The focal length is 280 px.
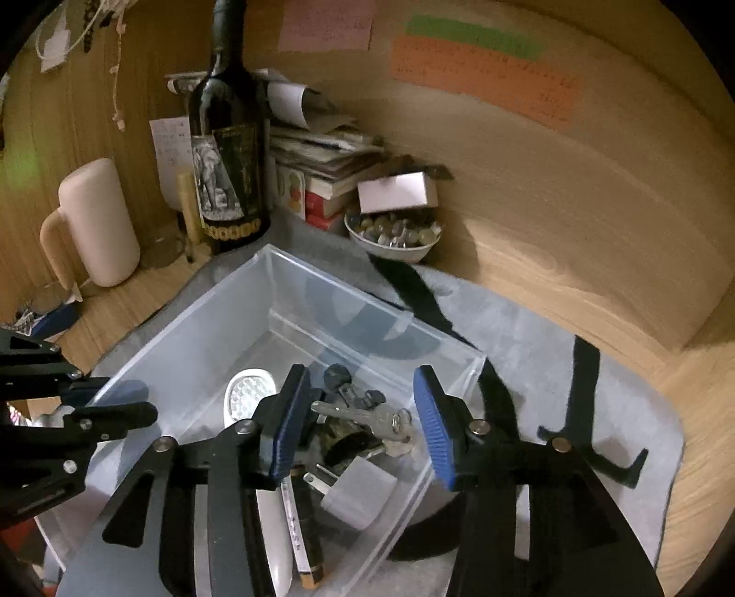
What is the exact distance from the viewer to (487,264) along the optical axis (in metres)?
0.337

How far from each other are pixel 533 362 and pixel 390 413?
0.163 m

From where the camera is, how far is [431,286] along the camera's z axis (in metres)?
0.289

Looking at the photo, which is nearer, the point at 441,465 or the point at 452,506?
the point at 441,465

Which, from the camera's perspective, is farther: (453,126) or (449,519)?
(453,126)

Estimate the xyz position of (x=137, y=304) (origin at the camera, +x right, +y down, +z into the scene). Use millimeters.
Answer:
(-254, 1, 249)

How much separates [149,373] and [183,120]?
29.7 centimetres

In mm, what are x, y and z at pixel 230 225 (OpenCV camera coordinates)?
(-127, -77, 249)

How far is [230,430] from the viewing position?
0.073m

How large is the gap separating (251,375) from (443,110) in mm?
319

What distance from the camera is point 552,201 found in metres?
0.247

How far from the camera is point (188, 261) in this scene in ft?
0.995

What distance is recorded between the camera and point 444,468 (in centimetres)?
6.8

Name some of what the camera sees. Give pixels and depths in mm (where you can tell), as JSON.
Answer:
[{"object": "clear plastic bin", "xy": [193, 322]}, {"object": "cream mug", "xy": [92, 225]}, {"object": "grey plug adapter", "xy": [359, 496], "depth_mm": 123}, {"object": "black pen-like stick", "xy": [302, 541], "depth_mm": 108}, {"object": "dark wine bottle", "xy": [229, 152], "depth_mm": 198}]

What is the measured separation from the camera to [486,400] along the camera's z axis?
0.694 feet

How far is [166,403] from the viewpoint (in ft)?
0.498

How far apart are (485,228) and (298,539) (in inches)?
13.79

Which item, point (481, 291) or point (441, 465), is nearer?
point (441, 465)
